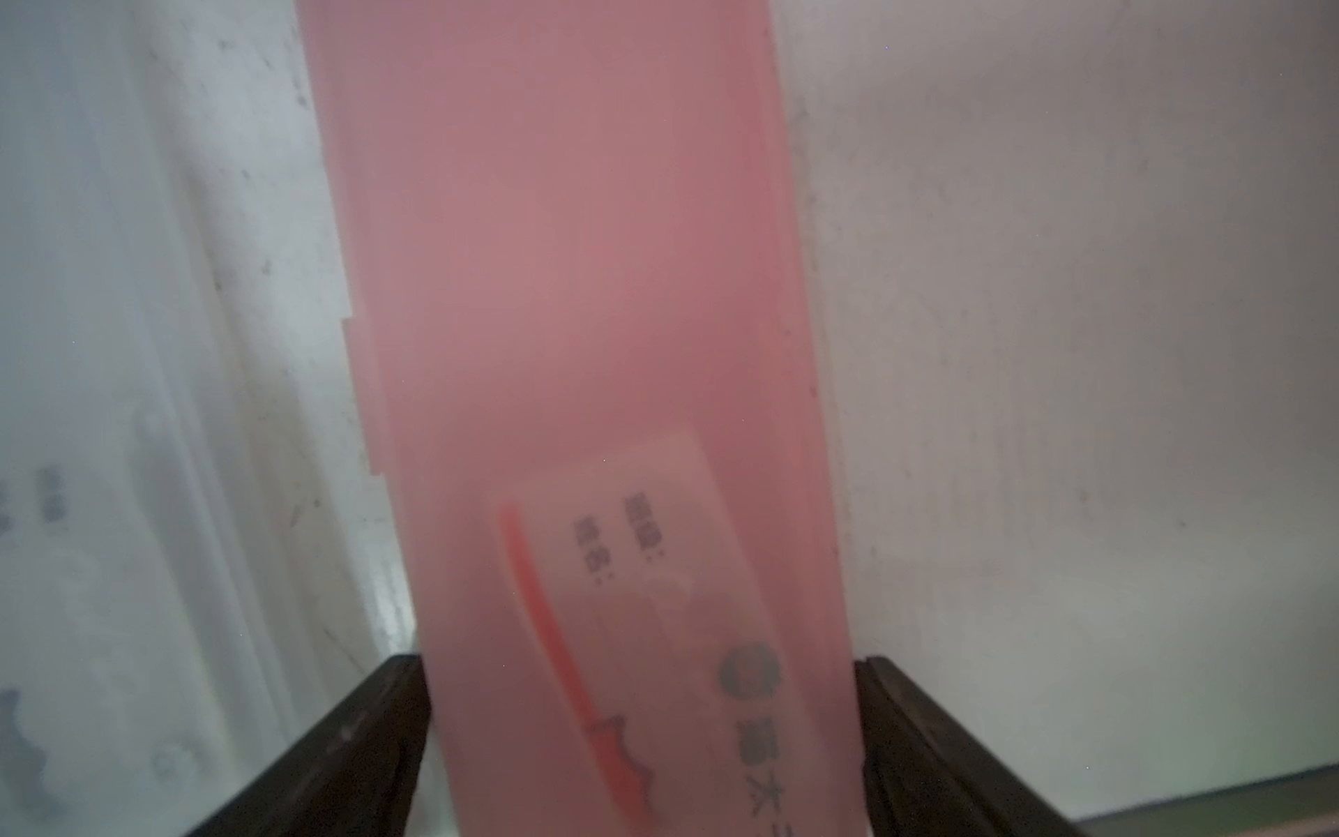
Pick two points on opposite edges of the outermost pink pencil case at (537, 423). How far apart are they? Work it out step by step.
Actual span ≈ 9.2 cm
Opposite edges: (368, 445), (816, 388)
Apparent span = √((816 − 368)² + (445 − 388)²) = 452 px
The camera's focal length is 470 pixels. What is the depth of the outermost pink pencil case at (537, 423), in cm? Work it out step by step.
Depth = focal length × actual span / apparent span = 470 × 9.2 / 452 = 9.6 cm
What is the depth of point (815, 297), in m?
0.097
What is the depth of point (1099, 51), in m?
0.098
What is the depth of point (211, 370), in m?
0.092
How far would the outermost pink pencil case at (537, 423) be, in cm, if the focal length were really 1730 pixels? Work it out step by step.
Depth = focal length × actual span / apparent span = 1730 × 9.2 / 452 = 35.2 cm
